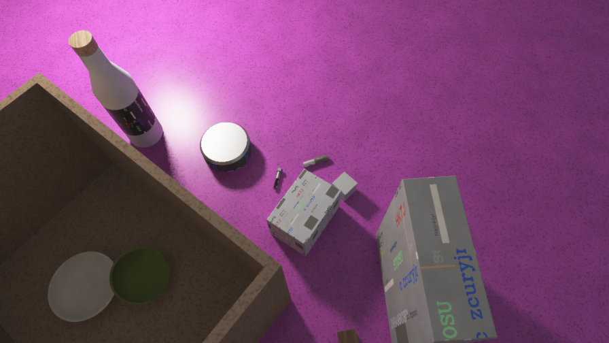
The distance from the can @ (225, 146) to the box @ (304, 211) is 0.19 m.
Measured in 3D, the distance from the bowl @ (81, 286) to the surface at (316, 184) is 0.38 m.
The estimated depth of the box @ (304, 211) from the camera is 0.58 m.
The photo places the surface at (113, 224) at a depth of 0.65 m.
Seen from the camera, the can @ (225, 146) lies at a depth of 0.67 m.
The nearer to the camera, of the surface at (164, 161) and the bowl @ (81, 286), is the bowl @ (81, 286).
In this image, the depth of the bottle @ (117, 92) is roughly 0.59 m.
